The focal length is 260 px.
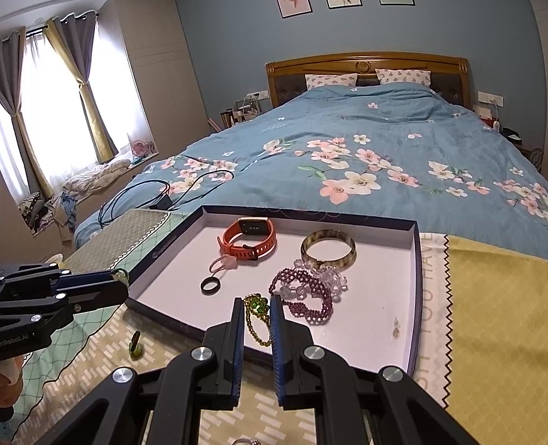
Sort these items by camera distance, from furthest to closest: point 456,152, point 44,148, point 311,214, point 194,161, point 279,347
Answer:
point 44,148 > point 194,161 > point 456,152 > point 311,214 > point 279,347

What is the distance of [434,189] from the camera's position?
522mm

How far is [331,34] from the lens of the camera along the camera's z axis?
173.4 cm

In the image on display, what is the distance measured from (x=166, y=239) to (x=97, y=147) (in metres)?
2.449

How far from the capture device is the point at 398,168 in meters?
0.650

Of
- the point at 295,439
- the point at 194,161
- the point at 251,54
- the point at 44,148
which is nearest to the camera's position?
the point at 295,439

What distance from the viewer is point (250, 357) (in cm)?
17.6

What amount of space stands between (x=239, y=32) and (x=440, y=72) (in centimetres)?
188.6

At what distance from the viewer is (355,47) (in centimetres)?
172.0

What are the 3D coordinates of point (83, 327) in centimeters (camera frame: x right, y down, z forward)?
(-23.6, 12.7, 23.2)

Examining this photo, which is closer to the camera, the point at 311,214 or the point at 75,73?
the point at 311,214

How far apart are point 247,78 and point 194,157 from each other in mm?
1692

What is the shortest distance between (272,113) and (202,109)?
1.507m

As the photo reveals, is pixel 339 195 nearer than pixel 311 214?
No

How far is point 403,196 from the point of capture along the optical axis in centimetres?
49.3

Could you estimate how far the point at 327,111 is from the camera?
124.1 centimetres

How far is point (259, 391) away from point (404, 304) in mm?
146

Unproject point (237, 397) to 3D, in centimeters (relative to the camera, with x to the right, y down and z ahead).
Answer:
(-1.0, 5.2, 6.3)

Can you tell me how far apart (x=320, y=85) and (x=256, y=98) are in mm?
808

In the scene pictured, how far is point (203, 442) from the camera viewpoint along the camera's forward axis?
0.127 metres

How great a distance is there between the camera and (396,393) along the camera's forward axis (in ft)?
0.181

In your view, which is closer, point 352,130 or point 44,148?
point 352,130

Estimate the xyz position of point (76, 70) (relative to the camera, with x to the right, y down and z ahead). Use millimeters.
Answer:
(-1822, -1521, 1563)
